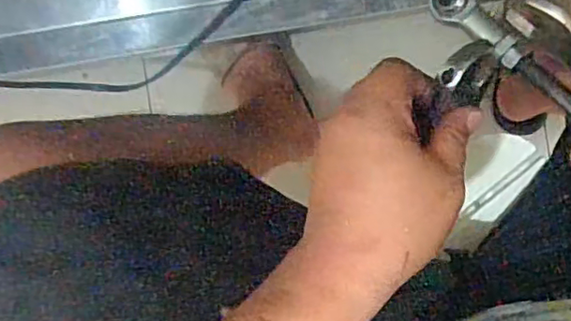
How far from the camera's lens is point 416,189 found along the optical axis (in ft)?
1.02

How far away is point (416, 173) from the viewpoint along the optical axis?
12.35 inches

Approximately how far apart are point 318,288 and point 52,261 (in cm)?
19.7

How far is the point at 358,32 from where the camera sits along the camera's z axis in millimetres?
1003

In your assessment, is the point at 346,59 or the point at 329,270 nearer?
the point at 329,270

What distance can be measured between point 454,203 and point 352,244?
0.06m

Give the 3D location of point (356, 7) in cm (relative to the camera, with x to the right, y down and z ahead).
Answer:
(7.9, -16.9, 66.6)

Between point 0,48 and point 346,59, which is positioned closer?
point 0,48

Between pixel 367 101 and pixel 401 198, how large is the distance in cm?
5.6

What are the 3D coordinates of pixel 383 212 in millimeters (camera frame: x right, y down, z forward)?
(50, 27, 311)

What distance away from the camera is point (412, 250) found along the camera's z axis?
12.28 inches

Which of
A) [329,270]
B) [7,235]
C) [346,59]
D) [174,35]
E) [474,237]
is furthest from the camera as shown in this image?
[346,59]

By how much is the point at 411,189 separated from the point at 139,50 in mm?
452

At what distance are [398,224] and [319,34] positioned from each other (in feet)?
2.37

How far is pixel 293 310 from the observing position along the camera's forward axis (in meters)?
0.31

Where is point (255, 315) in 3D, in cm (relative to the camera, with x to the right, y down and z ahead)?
(-1.3, 7.8, 31.9)

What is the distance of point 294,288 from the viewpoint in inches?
12.41

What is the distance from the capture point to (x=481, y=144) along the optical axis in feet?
1.66

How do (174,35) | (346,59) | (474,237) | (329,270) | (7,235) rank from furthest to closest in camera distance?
(346,59) > (174,35) > (474,237) > (7,235) > (329,270)

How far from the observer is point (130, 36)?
67.9cm

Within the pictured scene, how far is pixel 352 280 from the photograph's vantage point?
1.014 feet

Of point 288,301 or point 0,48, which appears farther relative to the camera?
point 0,48
